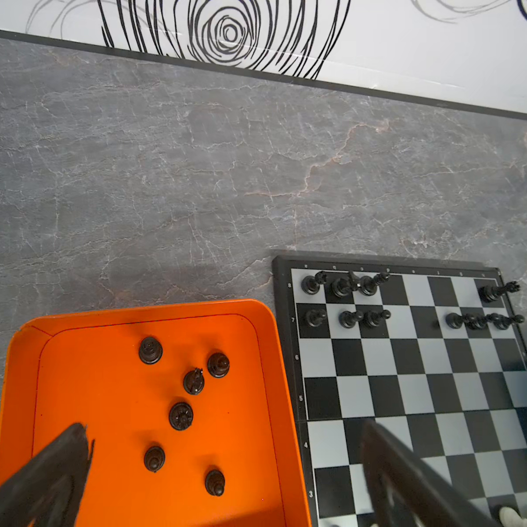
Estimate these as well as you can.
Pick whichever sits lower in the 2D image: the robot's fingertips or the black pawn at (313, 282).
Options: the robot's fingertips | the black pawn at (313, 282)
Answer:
the robot's fingertips
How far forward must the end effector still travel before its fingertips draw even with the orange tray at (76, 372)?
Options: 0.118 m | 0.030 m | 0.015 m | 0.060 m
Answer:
0.118 m
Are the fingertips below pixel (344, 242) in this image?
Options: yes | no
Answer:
yes
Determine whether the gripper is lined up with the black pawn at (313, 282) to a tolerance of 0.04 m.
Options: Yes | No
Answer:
No
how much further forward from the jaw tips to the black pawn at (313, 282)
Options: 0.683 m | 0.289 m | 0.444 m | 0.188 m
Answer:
0.188 m
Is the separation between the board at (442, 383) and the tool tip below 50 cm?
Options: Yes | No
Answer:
Yes
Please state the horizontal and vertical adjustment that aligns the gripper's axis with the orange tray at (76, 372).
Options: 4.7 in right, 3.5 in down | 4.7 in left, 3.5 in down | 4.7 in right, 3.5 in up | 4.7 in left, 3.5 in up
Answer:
4.7 in left, 3.5 in down
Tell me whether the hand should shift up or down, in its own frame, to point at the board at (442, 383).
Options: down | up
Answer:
down
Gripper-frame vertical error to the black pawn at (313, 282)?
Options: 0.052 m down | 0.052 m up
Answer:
0.052 m down
